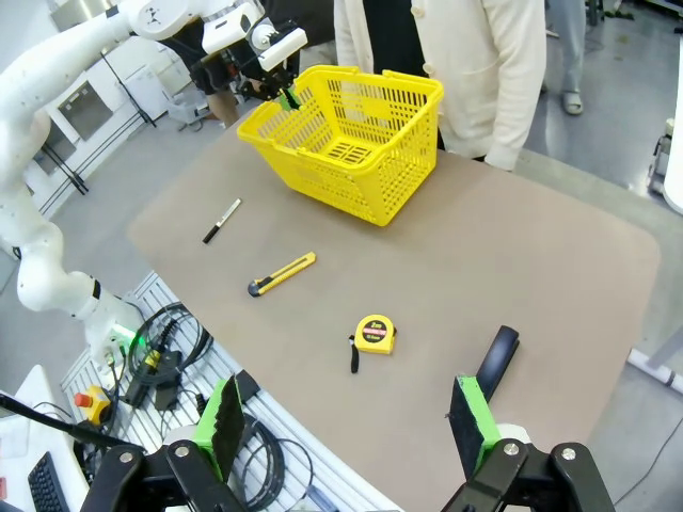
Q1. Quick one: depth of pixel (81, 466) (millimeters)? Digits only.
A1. 766

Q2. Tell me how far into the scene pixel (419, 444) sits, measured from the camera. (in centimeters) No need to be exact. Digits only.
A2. 49

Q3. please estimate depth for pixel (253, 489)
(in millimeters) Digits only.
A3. 653

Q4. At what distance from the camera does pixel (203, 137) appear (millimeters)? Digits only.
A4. 3070

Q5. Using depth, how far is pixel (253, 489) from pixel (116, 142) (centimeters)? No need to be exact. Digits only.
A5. 424

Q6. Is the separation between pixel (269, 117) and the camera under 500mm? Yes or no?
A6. No

